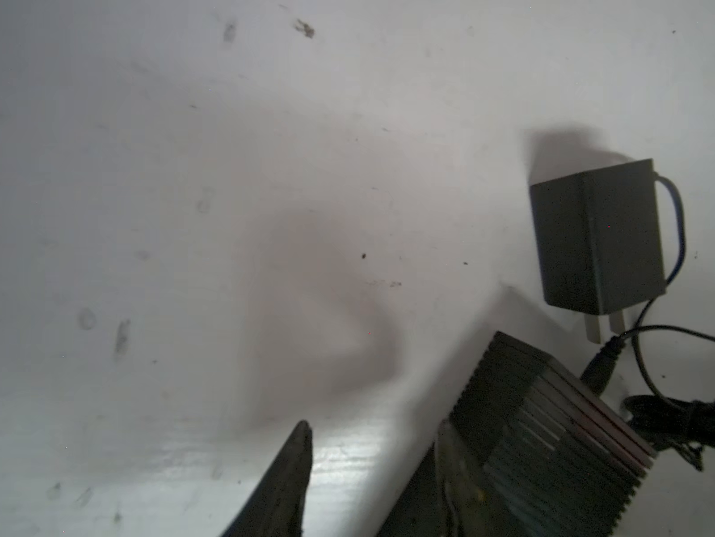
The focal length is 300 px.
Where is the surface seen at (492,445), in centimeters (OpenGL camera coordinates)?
(4.6, -5.5, -10.0)

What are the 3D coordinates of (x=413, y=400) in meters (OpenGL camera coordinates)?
(0.022, -0.047, -0.117)

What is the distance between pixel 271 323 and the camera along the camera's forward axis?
0.343ft

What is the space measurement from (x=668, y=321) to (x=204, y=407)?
0.210 m

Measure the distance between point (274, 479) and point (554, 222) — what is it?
0.122m

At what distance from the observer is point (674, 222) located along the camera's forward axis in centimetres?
14.0

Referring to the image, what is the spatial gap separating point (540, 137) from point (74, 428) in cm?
18.9

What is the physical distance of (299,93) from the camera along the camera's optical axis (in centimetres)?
10.1

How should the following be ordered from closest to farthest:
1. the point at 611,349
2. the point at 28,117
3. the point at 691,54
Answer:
1. the point at 28,117
2. the point at 611,349
3. the point at 691,54

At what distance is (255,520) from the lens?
63mm

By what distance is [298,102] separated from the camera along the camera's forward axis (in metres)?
0.101

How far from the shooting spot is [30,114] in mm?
88

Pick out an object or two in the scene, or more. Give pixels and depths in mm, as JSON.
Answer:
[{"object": "switch", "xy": [548, 428], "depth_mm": 100}]

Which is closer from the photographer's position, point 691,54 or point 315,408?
point 315,408

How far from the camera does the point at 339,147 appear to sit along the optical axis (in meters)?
0.105

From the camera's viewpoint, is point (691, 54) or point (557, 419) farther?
point (691, 54)

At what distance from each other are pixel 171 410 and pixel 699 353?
24.2 centimetres

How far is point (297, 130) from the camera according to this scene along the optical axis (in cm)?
10.2
